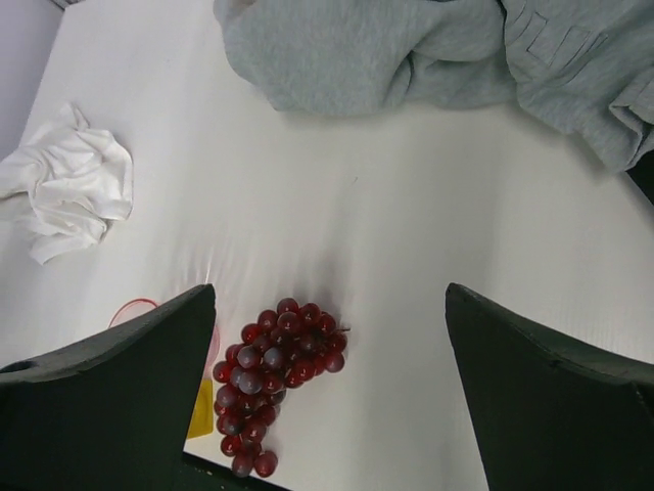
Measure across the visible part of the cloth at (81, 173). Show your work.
Real size: about 18.2 cm
Edge pixels: (21, 227), (117, 143)
Size in pixels = sqrt((117 - 21)^2 + (227 - 143)^2) = 128 px
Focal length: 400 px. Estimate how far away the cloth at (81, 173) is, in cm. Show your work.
Distance = focal length * real size / size in pixels = 400 * 18.2 / 128 = 56.9 cm
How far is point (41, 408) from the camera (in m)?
0.062
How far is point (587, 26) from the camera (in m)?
0.272
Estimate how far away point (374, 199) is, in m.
0.413
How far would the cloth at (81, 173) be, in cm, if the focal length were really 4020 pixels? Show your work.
Distance = focal length * real size / size in pixels = 4020 * 18.2 / 128 = 571.6 cm
